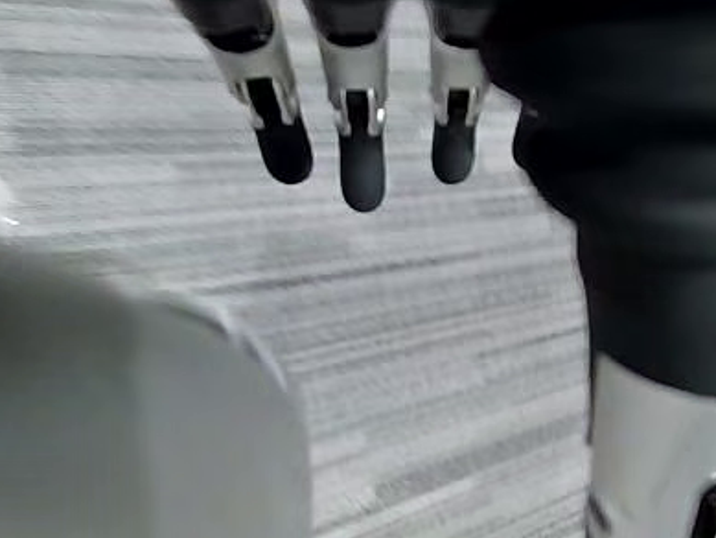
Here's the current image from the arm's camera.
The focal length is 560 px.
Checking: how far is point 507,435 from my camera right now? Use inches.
27 inches.
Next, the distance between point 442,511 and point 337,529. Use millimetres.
130 millimetres.
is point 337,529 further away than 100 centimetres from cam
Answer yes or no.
No.
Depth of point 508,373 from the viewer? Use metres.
0.68 metres.
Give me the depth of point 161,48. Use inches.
23 inches.
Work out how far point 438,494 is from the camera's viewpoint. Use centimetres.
63 centimetres.
